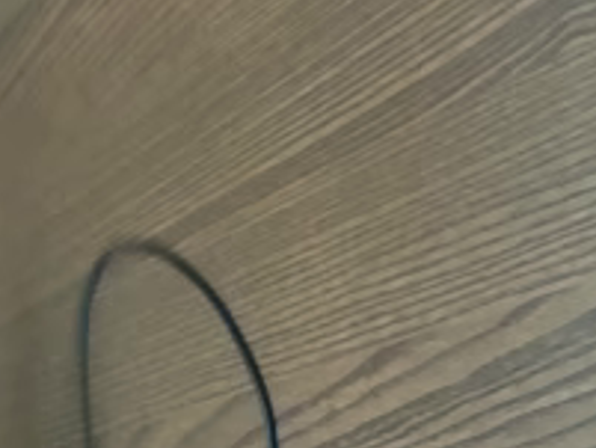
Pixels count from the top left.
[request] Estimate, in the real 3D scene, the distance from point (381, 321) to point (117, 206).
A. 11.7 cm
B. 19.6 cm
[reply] B
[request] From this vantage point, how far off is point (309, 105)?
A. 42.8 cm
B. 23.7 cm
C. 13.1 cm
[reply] A
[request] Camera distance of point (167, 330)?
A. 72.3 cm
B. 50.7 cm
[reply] B
